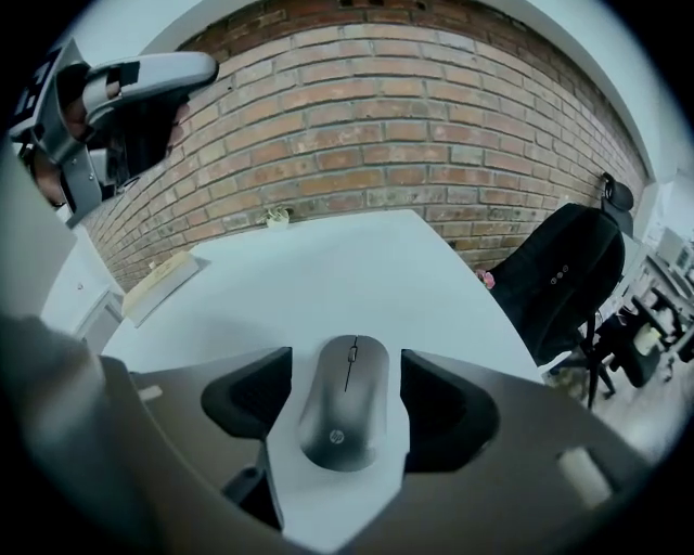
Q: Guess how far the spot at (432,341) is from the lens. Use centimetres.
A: About 14.8 centimetres.
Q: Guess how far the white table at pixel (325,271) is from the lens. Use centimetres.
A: About 26.6 centimetres.
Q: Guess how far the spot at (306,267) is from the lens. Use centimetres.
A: About 28.6 centimetres.
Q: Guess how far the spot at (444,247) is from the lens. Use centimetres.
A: About 27.3 centimetres.
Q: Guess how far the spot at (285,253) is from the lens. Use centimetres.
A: About 33.9 centimetres.
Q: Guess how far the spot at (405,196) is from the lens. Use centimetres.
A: About 43.5 centimetres.
